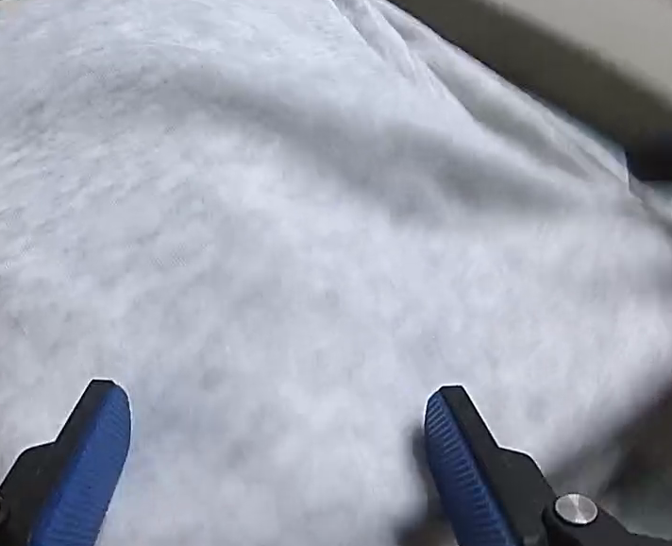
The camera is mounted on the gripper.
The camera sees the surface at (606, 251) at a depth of 0.17 m.
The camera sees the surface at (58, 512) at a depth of 0.08 m.
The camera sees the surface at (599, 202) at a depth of 0.18 m.
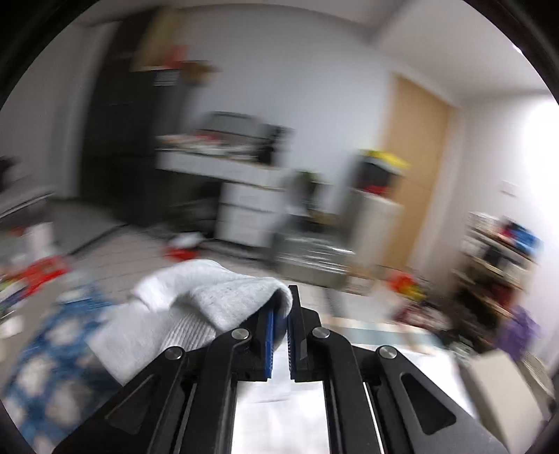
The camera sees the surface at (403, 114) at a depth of 1.66 m.
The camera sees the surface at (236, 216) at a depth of 1.62 m.
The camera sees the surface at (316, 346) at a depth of 0.08 m.
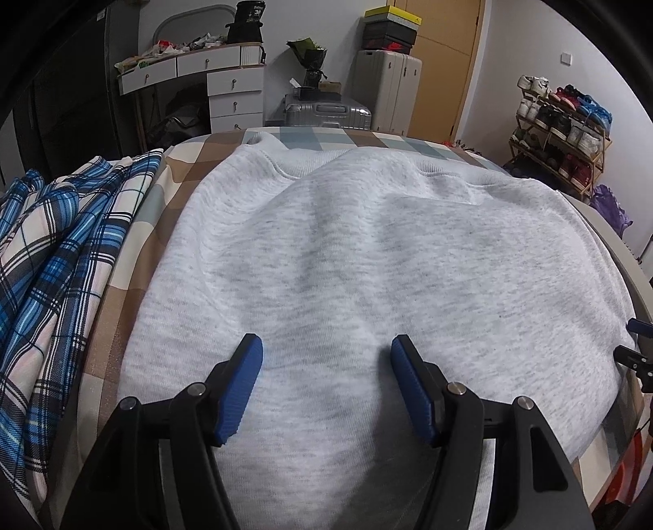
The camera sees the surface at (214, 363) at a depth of 0.09 m.
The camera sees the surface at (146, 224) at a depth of 0.15 m.
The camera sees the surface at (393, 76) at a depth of 1.10 m.
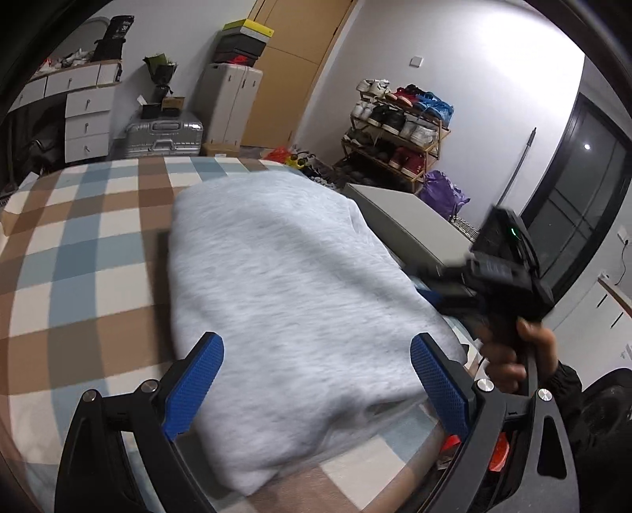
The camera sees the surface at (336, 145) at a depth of 1.96 m.
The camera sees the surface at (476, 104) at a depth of 1.03 m.
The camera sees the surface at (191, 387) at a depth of 0.08 m.
